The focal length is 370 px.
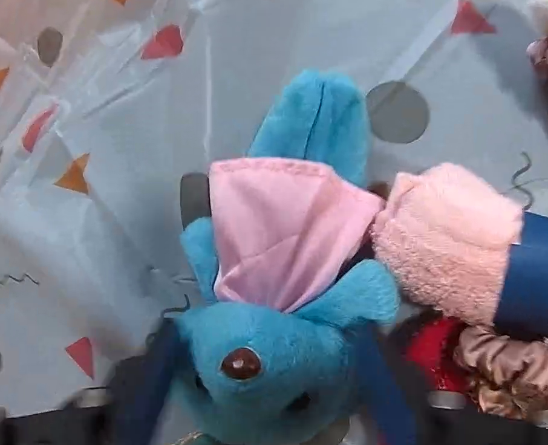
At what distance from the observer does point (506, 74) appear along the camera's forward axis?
146 mm

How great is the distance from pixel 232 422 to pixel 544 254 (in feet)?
0.40

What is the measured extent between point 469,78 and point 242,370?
160 mm

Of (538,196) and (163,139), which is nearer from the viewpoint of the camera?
(538,196)

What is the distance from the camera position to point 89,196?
0.615 ft

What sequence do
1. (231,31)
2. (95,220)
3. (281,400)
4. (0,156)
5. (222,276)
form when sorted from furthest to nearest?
1. (0,156)
2. (95,220)
3. (231,31)
4. (222,276)
5. (281,400)

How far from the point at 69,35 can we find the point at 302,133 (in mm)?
202

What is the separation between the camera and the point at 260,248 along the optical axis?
0.418ft

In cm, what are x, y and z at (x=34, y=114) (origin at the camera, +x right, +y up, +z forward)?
(-17.2, 7.8, 21.8)

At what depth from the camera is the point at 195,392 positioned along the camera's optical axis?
11.3 centimetres

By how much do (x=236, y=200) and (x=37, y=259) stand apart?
0.14m

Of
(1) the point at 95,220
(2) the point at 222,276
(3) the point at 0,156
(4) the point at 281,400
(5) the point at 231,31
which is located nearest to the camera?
(4) the point at 281,400

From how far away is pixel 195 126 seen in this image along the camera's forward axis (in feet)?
0.56

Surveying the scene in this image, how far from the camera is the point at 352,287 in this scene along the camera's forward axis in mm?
126

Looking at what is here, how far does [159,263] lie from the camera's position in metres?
0.17

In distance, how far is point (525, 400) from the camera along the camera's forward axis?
0.10 metres

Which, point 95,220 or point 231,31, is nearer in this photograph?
point 231,31

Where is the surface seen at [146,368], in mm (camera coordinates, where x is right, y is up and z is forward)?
(-33, -38, 87)

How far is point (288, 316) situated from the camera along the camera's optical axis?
115mm

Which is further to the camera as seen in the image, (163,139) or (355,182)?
(163,139)

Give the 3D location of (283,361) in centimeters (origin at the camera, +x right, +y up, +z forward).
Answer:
(0.3, -4.1, 10.3)

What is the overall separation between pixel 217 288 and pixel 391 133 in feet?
0.33

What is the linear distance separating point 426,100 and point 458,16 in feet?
0.18
